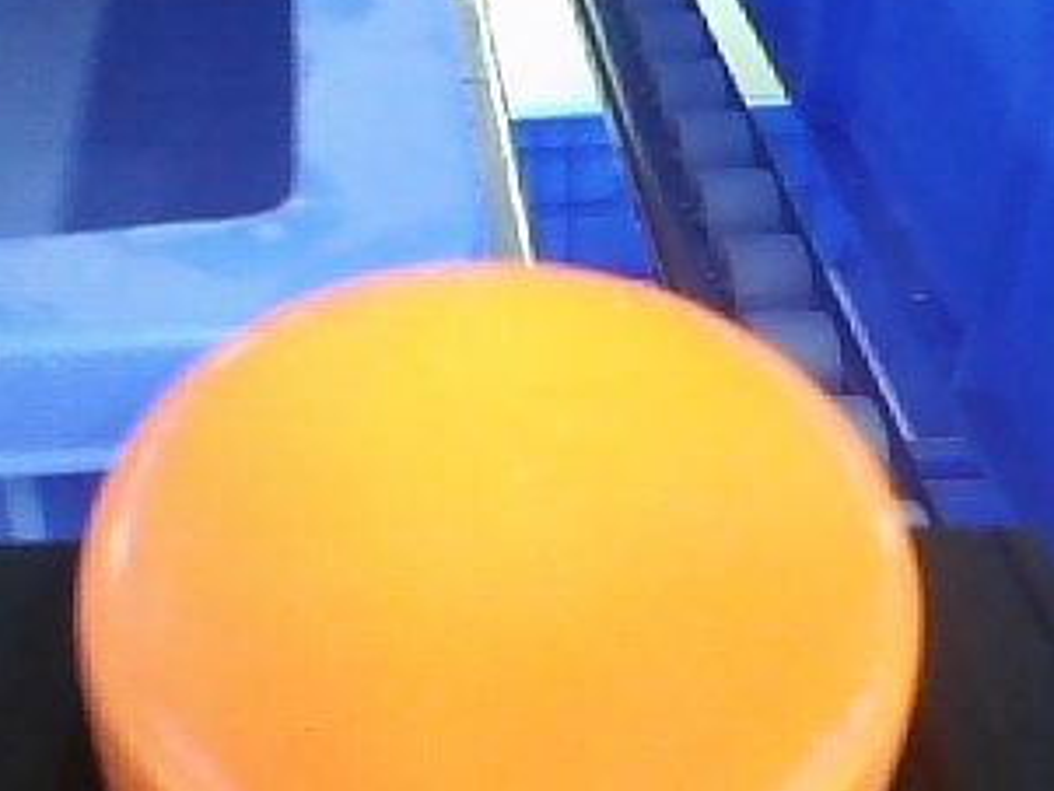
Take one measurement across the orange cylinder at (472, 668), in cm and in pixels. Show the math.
True span ≈ 4.1 cm
Edges: (85, 668), (915, 668)
Apparent span = 915 - 85 = 830 px
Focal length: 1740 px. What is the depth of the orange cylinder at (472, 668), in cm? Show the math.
Distance from the camera = focal length × true span / apparent span = 1740 × 4.1 / 830 = 8.6 cm
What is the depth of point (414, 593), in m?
0.089
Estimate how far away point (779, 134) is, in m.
0.516
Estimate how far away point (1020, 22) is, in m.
0.348
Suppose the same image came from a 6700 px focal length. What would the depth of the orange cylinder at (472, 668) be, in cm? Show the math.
Distance from the camera = focal length × true span / apparent span = 6700 × 4.1 / 830 = 33.1 cm
